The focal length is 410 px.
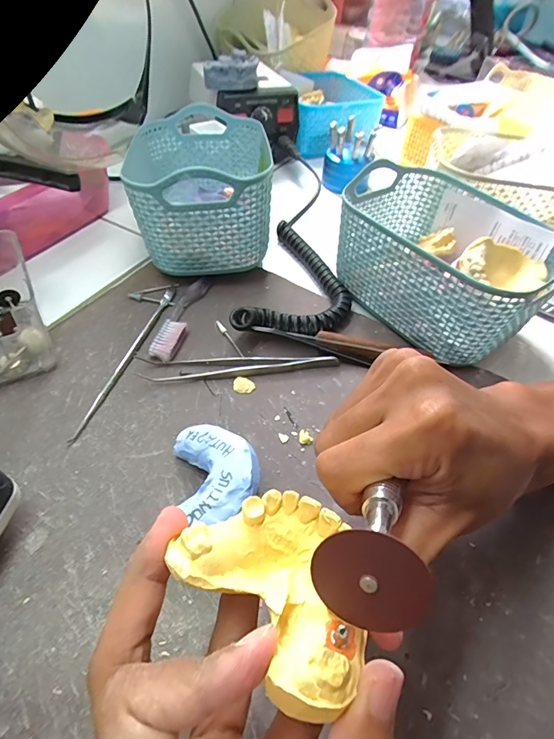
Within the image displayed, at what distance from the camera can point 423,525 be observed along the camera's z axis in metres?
0.16

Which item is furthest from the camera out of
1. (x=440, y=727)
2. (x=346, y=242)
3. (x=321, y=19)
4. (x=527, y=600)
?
(x=321, y=19)

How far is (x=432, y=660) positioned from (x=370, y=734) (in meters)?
0.11

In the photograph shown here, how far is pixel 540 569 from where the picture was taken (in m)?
0.23

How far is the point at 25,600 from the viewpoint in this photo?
20.2 cm

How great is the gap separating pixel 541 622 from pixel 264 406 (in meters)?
0.19

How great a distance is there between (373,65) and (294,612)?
2.652ft

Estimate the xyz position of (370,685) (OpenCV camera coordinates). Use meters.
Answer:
(0.026, 0.089, 0.116)

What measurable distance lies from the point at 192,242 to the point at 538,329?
32.4 centimetres

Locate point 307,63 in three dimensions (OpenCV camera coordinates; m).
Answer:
(0.046, -0.461, 0.618)

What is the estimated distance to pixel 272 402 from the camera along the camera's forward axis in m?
0.29

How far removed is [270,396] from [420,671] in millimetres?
174

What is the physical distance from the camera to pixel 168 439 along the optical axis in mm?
264

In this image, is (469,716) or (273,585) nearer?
(273,585)

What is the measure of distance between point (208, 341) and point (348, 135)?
0.34 meters

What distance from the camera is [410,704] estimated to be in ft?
0.62

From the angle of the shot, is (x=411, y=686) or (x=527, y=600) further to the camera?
(x=527, y=600)

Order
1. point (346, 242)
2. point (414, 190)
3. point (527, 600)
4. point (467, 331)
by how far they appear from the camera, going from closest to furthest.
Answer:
point (527, 600) → point (467, 331) → point (346, 242) → point (414, 190)

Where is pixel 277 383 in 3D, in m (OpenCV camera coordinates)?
(0.001, 0.010, 0.301)

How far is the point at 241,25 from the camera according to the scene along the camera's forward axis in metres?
0.60

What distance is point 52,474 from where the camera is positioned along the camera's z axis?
0.24 metres

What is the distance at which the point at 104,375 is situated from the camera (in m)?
0.29

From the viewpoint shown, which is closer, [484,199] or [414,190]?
[484,199]
